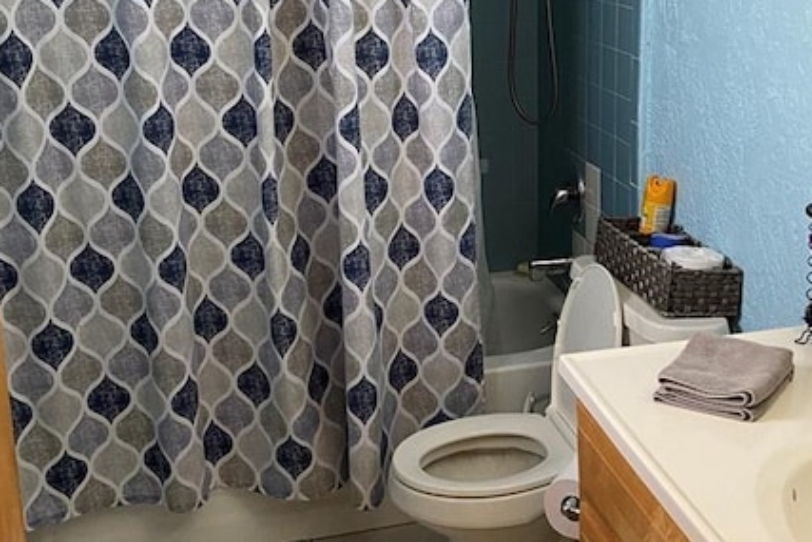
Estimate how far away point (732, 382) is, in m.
1.846
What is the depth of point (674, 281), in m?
2.570
